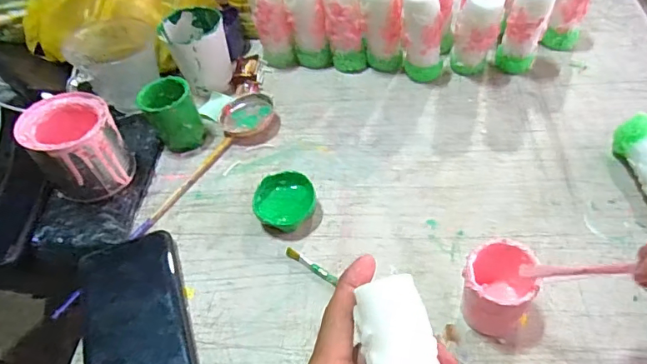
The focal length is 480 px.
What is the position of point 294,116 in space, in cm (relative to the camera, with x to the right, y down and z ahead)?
(-3.1, -7.3, 54.3)

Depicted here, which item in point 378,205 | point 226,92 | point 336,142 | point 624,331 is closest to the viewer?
point 624,331

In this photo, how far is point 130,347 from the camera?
0.377 m

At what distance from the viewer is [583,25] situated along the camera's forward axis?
0.597m

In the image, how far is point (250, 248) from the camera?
17.04 inches

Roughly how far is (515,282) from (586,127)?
0.224m

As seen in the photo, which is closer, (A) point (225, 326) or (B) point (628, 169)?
(A) point (225, 326)

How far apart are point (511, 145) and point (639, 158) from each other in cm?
11.6

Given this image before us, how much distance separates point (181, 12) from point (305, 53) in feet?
0.470

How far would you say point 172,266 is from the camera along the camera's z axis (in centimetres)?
42.3

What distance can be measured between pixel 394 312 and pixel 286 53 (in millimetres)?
391

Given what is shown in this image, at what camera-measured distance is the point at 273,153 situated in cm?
50.9

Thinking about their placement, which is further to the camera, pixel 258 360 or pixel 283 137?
pixel 283 137

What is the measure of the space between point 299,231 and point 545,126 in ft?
0.918

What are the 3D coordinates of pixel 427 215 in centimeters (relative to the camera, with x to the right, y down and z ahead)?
(9.6, 3.0, 43.1)

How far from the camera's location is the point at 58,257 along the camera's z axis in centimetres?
45.1

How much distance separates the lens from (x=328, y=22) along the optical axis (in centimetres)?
54.6

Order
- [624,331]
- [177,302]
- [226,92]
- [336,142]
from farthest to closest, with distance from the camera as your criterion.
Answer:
1. [226,92]
2. [336,142]
3. [177,302]
4. [624,331]

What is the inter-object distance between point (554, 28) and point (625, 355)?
38.1cm

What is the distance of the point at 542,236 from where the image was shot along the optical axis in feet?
1.315

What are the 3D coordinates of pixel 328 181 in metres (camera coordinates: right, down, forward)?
(0.006, -0.001, 0.469)

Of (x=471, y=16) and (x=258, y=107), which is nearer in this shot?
(x=471, y=16)

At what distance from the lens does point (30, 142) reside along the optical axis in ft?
1.404
